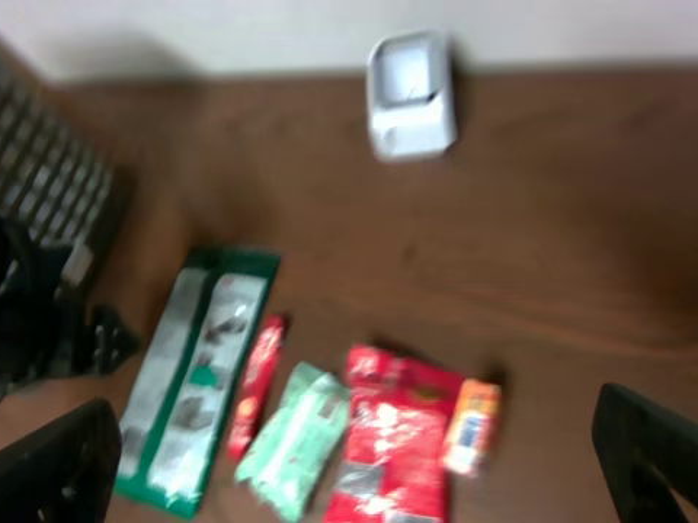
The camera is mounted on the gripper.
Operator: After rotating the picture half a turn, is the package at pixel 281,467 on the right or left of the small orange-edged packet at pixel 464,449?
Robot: Right
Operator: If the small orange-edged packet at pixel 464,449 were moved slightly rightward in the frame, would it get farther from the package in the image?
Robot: Yes
